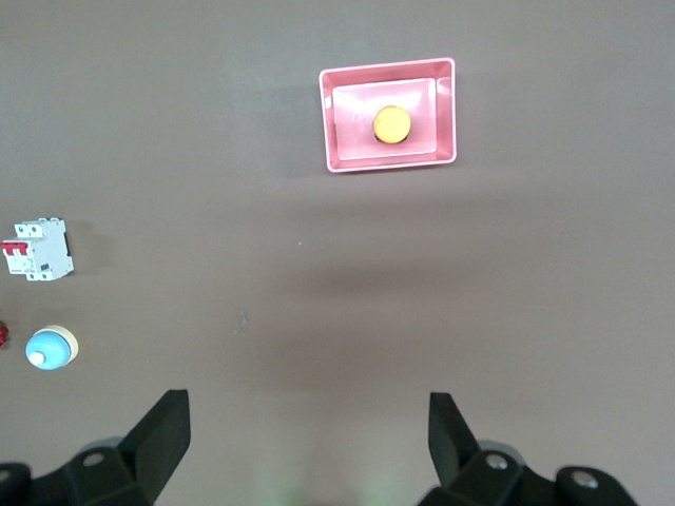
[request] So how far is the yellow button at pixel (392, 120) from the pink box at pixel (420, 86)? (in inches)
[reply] 3.9 inches
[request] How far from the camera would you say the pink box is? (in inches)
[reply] 19.5 inches
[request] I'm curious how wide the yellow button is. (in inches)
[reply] 1.5 inches
